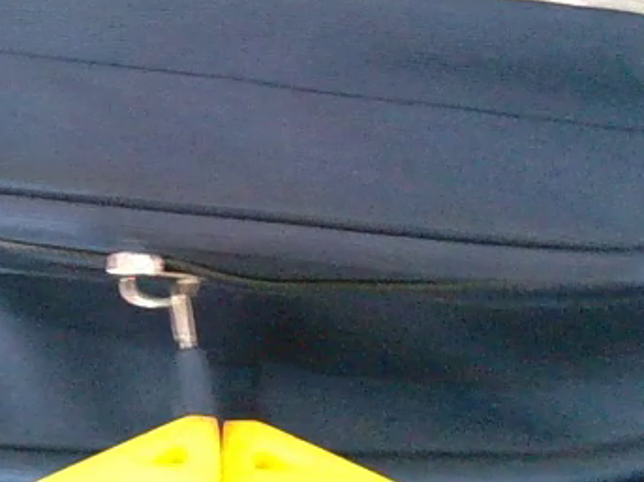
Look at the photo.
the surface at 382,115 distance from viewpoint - 0.127 m
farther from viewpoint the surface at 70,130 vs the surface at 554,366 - the surface at 554,366
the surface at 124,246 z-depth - 0.110 m
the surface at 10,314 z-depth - 0.122 m
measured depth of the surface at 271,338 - 0.128 m
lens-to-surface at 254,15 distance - 0.128 m
